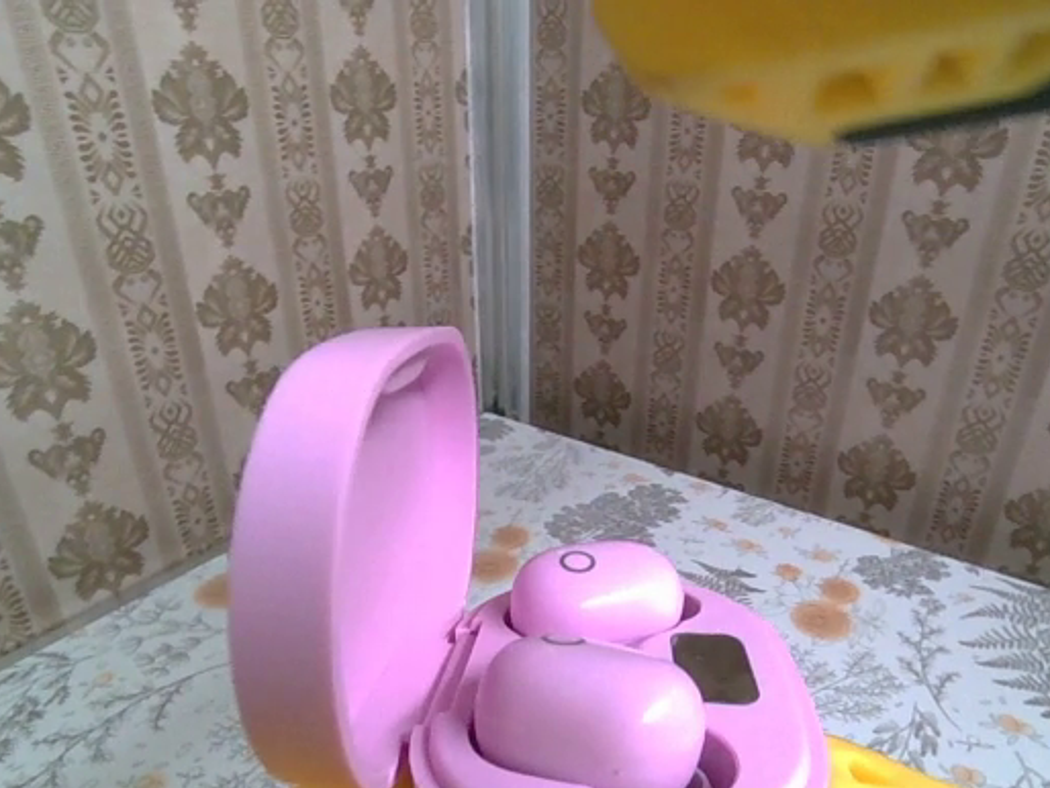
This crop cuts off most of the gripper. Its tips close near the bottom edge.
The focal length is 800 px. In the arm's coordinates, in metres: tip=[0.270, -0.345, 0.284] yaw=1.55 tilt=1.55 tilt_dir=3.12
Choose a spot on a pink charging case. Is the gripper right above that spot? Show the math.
Pink charging case: pixel (340, 570)
Where the gripper would land: (616, 782)
Gap right in the image ≈ -0.020 m
Gap up in the image ≈ -0.021 m, after correcting for the viewing angle (in raw pixels, the point is above the landing spot)
Image right, in the arm's axes = (cos(yaw), sin(yaw)) = (cos(1.55), sin(1.55)) = (0.021, 1.000)
Image up, in the arm's axes = (-sin(yaw), cos(yaw)) = (-1.000, 0.021)
Move = gap right × image right + gap up × image up = -0.020 × (0.021, 1.000) + (-0.021) × (-1.000, 0.021) = (0.021, -0.020) m
New position = tip + move = (0.270, -0.345) + (0.021, -0.020) = (0.291, -0.365) m
Length of the move = √(0.021² + (-0.020)²) = 0.029 m
Lined up (within 0.02 m)? 0.029 ≥ 0.02, so no
